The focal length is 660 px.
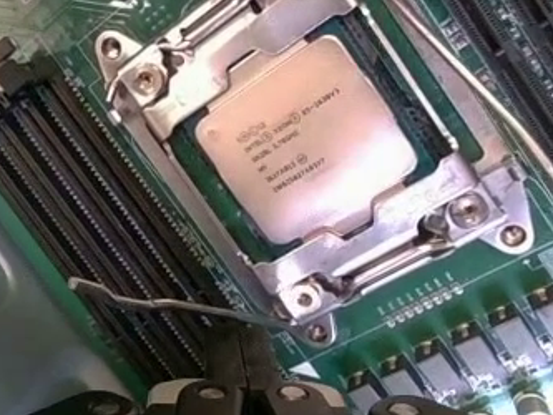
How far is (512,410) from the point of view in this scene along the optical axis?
0.186 m

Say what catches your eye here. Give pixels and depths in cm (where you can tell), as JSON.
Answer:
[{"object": "thin wire socket lever", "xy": [151, 302]}, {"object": "cpu", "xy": [308, 158], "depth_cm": 16.2}]

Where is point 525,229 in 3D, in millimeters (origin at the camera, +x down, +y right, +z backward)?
(5, 59, -167)

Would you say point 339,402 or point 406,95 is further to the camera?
point 406,95

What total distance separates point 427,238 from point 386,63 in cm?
4.4

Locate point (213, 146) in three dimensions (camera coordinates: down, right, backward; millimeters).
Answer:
(-15, -16, -164)

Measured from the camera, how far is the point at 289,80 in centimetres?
15.6

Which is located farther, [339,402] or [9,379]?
[9,379]

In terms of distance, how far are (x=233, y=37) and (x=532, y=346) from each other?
106 millimetres

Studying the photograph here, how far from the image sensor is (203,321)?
18.9cm

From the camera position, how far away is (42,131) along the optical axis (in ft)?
0.568

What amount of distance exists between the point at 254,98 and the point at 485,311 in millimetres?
81

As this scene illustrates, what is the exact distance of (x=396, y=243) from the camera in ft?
0.552

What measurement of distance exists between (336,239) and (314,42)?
0.049m

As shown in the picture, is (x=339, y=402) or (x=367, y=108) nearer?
(x=339, y=402)

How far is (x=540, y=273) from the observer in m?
0.172

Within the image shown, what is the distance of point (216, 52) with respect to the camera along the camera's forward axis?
157mm

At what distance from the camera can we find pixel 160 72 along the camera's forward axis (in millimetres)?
162
